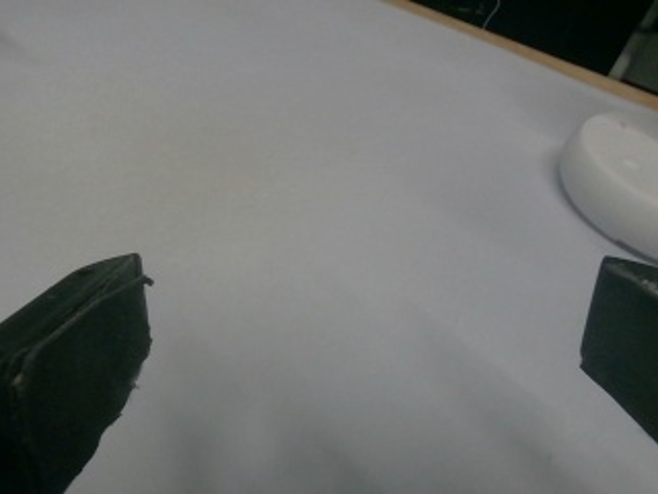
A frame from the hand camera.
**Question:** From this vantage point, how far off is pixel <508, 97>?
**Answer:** Around 13.2 in.

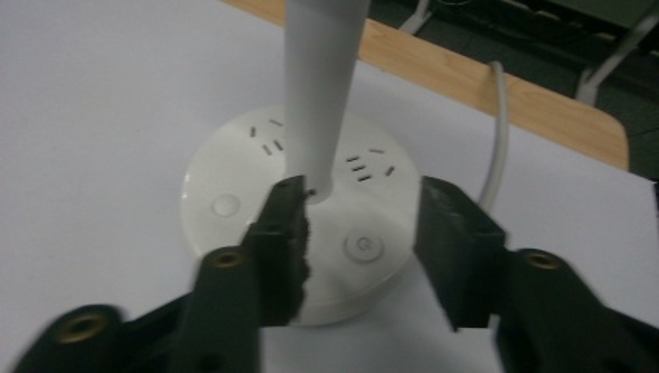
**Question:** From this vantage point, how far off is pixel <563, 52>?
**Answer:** Around 61.3 in.

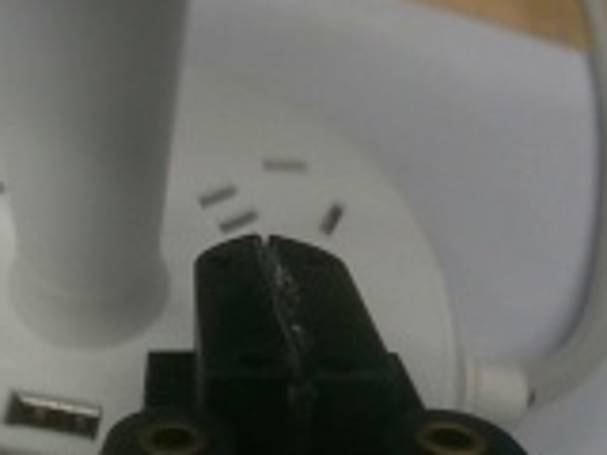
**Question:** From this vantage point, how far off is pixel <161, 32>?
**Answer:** Around 3.3 in.

